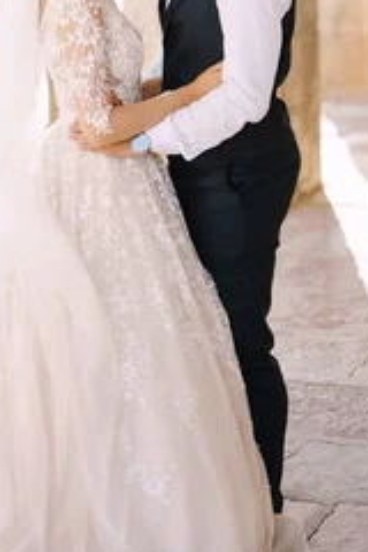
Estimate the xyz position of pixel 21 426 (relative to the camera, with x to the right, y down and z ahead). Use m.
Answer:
(-0.31, 0.29, 3.28)

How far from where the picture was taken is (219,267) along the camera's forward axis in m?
3.61

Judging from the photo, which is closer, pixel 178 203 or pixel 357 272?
pixel 178 203

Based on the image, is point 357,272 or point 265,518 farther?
point 357,272

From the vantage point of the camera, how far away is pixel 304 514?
4112 millimetres

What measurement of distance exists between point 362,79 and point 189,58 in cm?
619

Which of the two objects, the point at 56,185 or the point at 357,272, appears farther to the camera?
the point at 357,272

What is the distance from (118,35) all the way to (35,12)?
0.17m

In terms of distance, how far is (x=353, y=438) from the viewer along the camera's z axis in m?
4.63

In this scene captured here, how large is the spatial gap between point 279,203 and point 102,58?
20.8 inches

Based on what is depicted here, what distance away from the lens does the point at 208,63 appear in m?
3.49

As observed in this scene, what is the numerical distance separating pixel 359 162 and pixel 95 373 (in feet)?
16.4

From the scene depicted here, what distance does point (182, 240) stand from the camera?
139 inches

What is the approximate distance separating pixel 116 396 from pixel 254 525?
0.42 metres

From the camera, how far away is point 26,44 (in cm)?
343

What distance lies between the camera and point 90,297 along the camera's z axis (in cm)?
336

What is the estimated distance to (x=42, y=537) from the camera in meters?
3.25

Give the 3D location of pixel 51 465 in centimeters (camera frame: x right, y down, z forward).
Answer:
(-25, 36, 329)

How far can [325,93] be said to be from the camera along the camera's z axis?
9.62 m

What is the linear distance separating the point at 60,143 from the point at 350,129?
557 cm

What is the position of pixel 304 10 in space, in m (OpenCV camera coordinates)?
(0.52, -1.15, 7.36)
